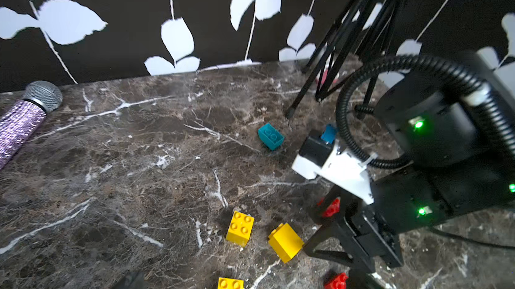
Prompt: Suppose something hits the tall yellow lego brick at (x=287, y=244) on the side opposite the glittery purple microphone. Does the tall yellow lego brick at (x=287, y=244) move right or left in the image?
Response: Left.

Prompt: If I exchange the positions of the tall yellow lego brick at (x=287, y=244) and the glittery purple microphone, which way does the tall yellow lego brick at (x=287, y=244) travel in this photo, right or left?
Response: Left.

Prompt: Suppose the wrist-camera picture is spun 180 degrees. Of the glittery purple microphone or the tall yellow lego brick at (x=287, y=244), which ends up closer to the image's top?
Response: The tall yellow lego brick.

